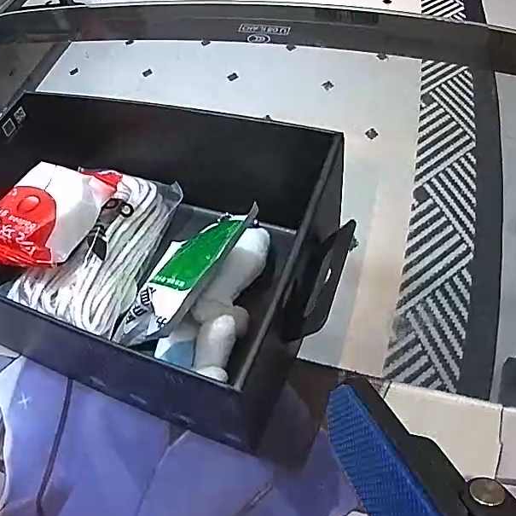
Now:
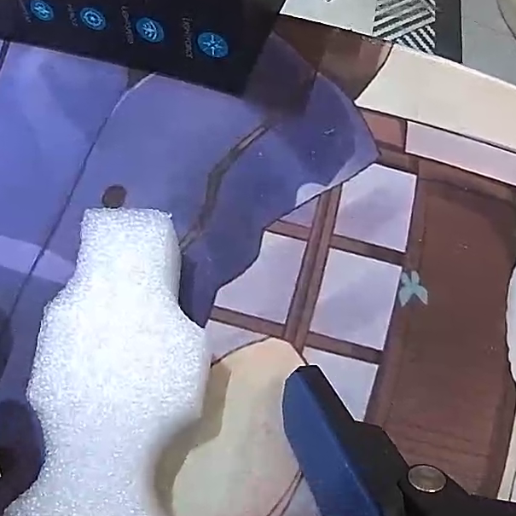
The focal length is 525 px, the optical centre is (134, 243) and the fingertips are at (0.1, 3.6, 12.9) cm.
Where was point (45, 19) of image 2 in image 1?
[101, 385]
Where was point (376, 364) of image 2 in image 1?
out of view
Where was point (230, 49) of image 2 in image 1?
[243, 442]
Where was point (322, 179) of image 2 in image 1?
out of view
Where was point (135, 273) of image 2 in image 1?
out of view
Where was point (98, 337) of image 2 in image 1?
out of view
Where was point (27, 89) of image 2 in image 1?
[91, 435]
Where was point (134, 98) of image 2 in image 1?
[174, 455]
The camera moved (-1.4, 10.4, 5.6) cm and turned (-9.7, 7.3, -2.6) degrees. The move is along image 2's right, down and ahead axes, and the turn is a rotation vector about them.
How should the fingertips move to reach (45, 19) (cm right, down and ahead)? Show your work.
Match in image 1: (101, 385)
Lens distortion: too large to triangulate
Estimated depth ~ 17.6 cm
Right of the camera ~ -3.2 cm
Down from the camera ~ -8.1 cm
From the fingertips = (right, down, depth) - fingertips = (-3.2, -8.1, 17.6) - (0.1, 3.6, 12.9) = (-3.3, -11.7, 4.7) cm
If I closed now, would that point be between the fingertips? no
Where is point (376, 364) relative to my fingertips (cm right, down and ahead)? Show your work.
Match in image 1: out of view, so can't triangulate
Estimated depth ~ 12.4 cm
Right of the camera ~ 6.3 cm
Down from the camera ~ 3.2 cm
From the fingertips = (right, down, depth) - fingertips = (6.3, 3.2, 12.4) - (0.1, 3.6, 12.9) = (6.2, -0.4, -0.5) cm
If I closed now, would that point be between the fingertips? no
